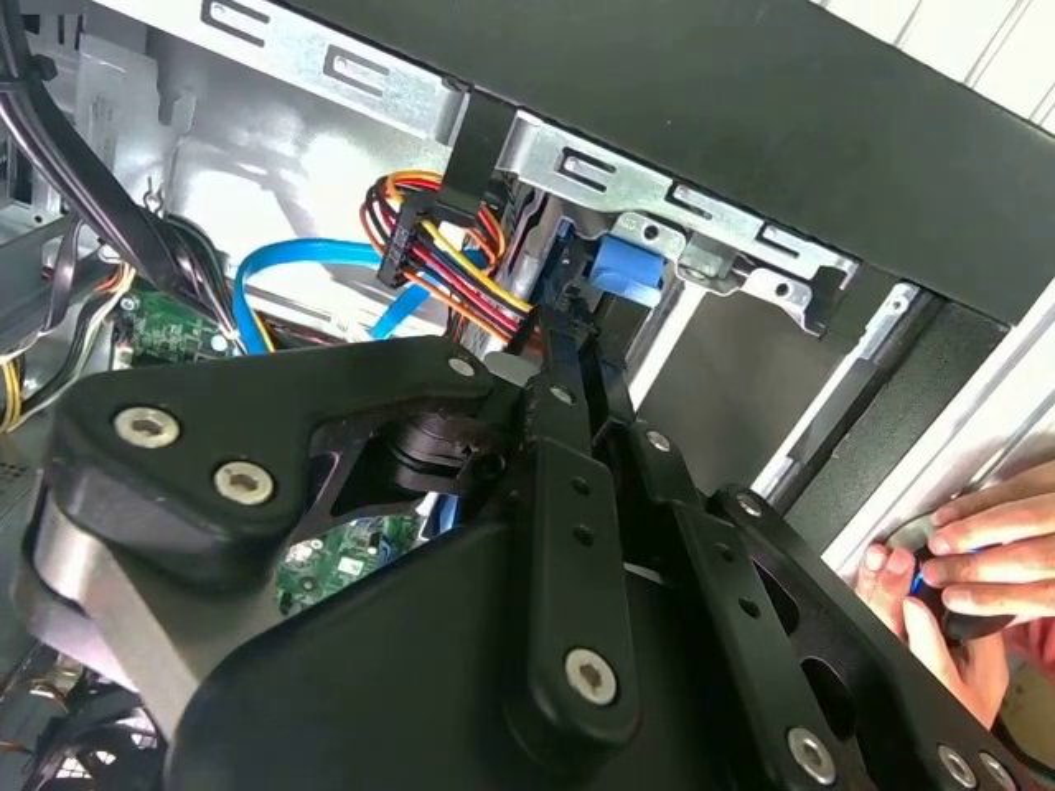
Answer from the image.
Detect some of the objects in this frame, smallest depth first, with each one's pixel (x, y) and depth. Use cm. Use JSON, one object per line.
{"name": "multicolored power cable", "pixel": [434, 264], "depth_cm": 16.0}
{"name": "black cable bundle", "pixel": [173, 256], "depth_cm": 22.0}
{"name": "green circuit board", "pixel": [160, 328], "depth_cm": 30.8}
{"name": "black cable bundle", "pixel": [70, 366], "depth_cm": 31.3}
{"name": "green circuit board", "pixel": [318, 569], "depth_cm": 38.7}

